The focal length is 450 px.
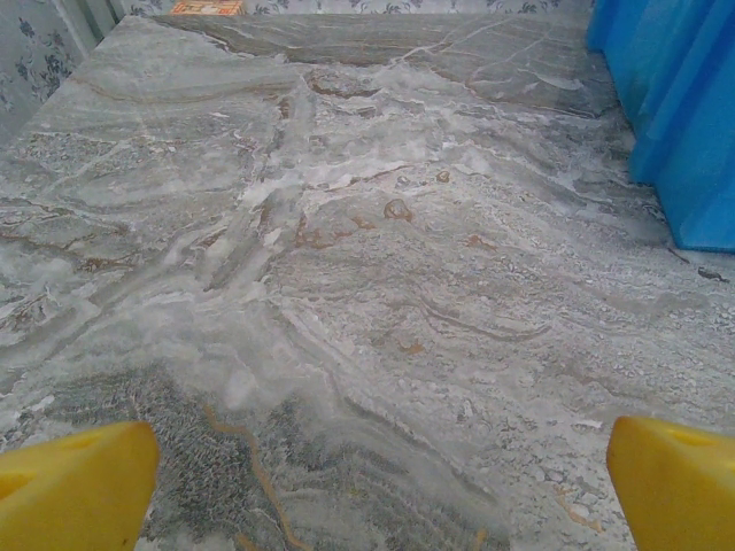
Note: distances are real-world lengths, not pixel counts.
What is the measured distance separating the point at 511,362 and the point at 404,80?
0.204 metres

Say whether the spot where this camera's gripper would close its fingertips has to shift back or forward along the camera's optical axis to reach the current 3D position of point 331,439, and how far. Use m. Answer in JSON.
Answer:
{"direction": "forward", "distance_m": 0.061}

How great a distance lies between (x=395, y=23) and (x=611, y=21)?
0.151 meters

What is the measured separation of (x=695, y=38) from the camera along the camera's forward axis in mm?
174

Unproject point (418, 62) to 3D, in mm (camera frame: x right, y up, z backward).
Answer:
(31, 146, -306)

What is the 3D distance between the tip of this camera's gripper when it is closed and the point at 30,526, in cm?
5.8

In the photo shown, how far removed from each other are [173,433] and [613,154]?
0.812 ft

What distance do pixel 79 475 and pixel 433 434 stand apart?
109 millimetres

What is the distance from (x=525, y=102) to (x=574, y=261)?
124 mm

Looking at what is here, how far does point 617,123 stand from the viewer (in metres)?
0.257

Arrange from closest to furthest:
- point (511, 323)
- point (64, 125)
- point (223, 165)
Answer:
1. point (511, 323)
2. point (223, 165)
3. point (64, 125)

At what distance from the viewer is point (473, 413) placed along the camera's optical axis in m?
0.158

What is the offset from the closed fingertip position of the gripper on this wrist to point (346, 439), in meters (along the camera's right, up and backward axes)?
(-0.010, -0.021, -0.061)

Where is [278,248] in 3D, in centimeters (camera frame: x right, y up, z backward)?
(-4.4, 1.3, -20.8)

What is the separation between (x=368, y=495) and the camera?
143 mm

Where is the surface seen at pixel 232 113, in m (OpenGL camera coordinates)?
(-0.087, 0.101, -0.277)

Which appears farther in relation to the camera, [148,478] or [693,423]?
[693,423]

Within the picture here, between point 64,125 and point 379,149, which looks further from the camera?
point 64,125

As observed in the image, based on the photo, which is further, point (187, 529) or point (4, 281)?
point (4, 281)

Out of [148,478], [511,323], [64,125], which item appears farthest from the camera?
[64,125]

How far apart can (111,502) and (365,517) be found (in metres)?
0.082

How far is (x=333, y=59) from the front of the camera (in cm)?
31.4

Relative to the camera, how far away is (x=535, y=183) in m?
0.229

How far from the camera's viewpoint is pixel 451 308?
0.606 ft

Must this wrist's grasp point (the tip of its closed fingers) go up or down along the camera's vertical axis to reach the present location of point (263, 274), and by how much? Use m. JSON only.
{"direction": "up", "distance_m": 0.036}

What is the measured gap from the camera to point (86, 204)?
232mm

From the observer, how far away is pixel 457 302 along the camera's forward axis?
0.611 feet
